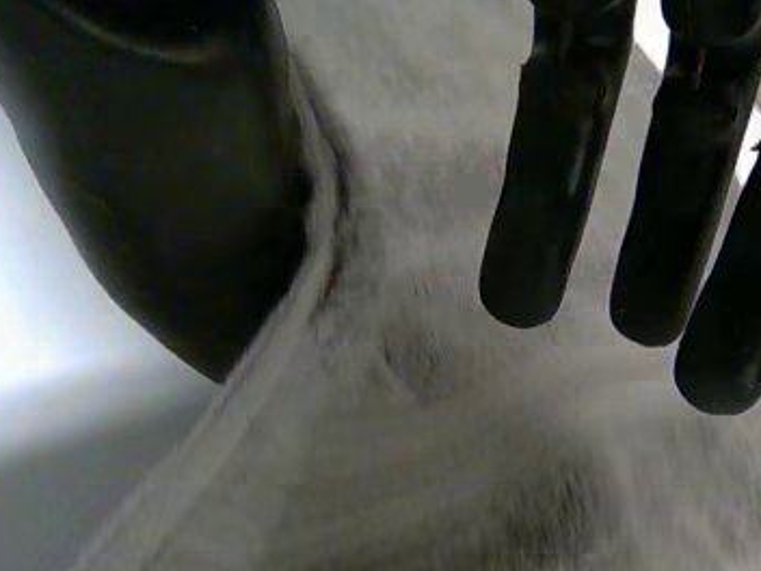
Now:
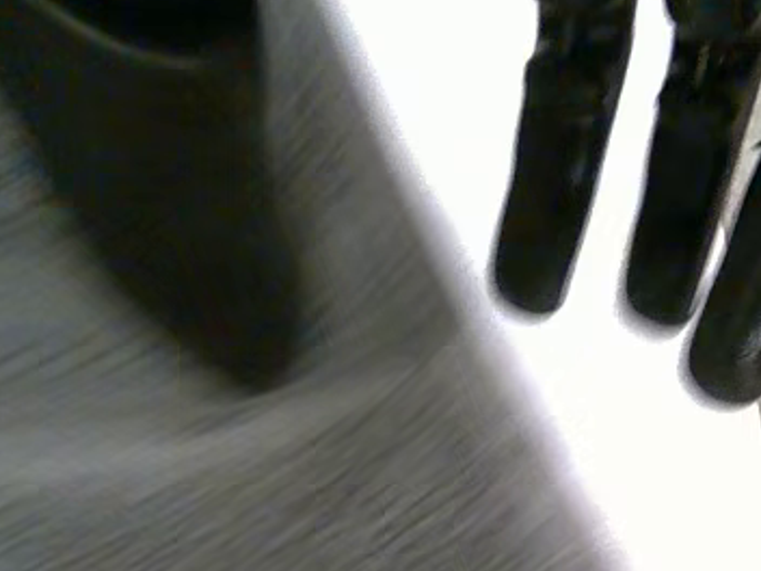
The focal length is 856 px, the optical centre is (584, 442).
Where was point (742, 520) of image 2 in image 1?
out of view
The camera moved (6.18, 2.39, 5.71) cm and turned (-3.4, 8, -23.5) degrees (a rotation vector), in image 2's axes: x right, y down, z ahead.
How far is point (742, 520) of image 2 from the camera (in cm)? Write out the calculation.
Match in image 1: out of view, so can't triangulate
Depth ~ 48.8 cm
